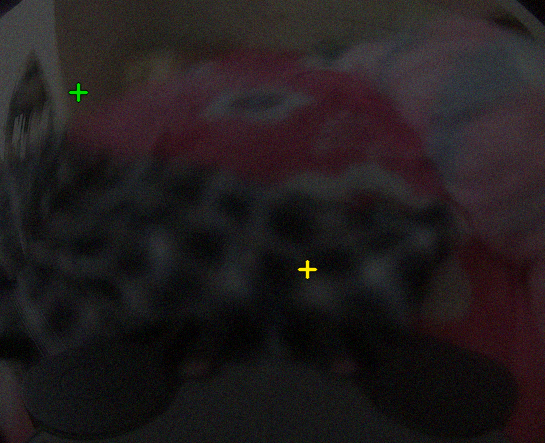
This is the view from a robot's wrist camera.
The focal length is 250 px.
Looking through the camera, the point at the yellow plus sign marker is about 0.168 meters away.
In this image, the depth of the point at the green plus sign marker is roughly 1.008 meters.
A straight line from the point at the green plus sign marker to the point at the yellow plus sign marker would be 1.674 meters long.
